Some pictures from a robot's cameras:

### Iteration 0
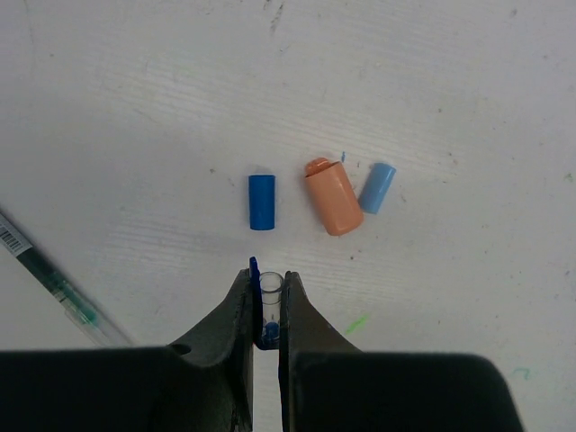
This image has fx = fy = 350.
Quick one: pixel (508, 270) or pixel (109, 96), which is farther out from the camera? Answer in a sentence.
Pixel (508, 270) is further.

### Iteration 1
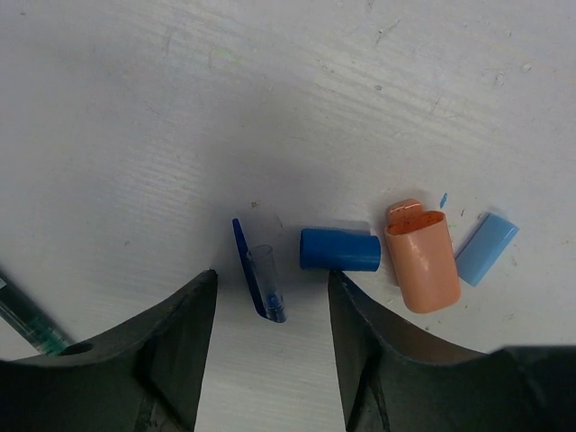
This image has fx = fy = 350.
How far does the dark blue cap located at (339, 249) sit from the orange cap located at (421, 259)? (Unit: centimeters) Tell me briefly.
Looks like 3.1 cm.

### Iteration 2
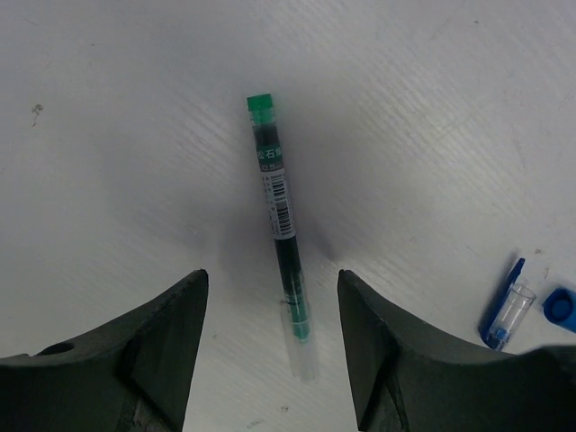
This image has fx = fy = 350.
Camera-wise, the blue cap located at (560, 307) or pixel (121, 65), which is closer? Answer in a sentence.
Pixel (121, 65) is closer to the camera.
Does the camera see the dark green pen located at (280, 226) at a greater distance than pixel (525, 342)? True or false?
false
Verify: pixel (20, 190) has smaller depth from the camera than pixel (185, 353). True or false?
false
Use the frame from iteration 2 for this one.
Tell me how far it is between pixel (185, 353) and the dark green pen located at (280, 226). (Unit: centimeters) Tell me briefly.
About 6.0 cm apart.
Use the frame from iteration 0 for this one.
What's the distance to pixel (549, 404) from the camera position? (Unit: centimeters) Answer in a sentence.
I'd estimate 26.9 cm.
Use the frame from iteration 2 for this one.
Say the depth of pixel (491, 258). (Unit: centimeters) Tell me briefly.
Approximately 15.5 cm.
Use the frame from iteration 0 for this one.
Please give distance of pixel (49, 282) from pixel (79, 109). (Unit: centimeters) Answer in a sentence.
It comes to 9.8 cm.
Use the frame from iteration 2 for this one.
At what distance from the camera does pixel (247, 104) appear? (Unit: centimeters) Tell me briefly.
13.8 cm, roughly.
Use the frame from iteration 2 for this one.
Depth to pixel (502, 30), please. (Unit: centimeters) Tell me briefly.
Approximately 12.3 cm.
